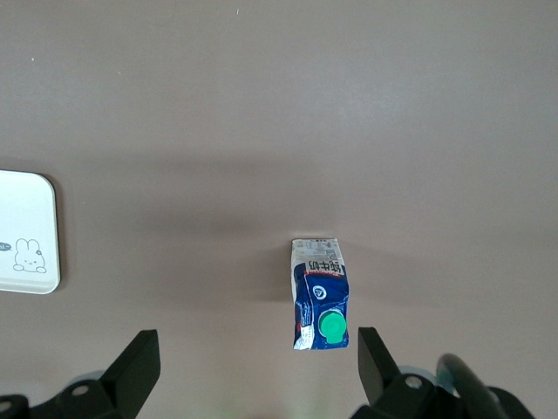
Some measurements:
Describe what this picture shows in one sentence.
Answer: A small blue and white carton with a green cap sits on a plain greyish surface, with part of a white object bearing a bunny drawing at the left edge and black gripper parts at the bottom.
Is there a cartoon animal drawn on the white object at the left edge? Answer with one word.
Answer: Yes
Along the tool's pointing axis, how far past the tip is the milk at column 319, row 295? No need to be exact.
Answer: 23 cm
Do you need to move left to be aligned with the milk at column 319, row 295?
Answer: no
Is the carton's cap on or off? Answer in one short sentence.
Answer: The cap is on the carton.
